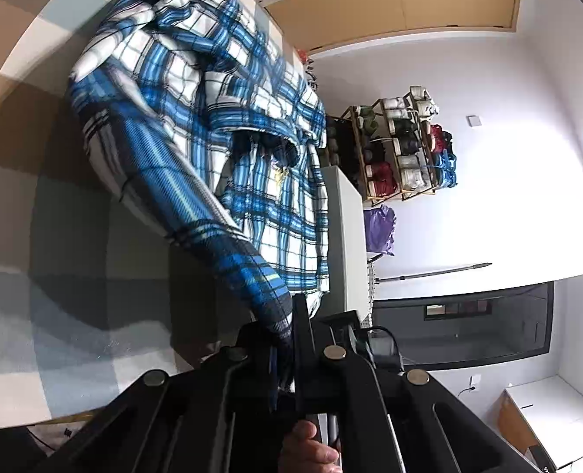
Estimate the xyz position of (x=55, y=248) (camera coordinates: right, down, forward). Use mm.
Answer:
(-161, 9, 130)

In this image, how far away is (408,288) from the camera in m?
1.620

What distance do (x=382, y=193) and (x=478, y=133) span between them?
0.893 metres

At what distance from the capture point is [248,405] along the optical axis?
6.5 cm

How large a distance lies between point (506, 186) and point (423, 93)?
83.7 centimetres

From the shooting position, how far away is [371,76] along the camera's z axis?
1.866 metres

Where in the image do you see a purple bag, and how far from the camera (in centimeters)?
(380, 229), 150.4 centimeters

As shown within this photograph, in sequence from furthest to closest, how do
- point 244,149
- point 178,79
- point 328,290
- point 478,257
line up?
point 478,257 > point 328,290 > point 244,149 > point 178,79

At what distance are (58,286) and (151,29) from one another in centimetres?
26.3

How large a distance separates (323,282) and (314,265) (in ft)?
0.155

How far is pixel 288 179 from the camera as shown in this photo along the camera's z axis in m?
0.464

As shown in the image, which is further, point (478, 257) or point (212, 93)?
point (478, 257)

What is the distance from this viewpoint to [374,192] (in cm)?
160.8

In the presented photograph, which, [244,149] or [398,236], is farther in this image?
[398,236]

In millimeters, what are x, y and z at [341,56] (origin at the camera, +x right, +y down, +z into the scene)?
(464, -1618, 1993)

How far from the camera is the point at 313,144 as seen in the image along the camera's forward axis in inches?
21.95

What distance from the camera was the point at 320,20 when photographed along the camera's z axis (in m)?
1.589

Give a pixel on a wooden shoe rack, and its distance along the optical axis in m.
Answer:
(394, 157), 1.512 m

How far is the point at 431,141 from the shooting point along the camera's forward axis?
1.394 meters
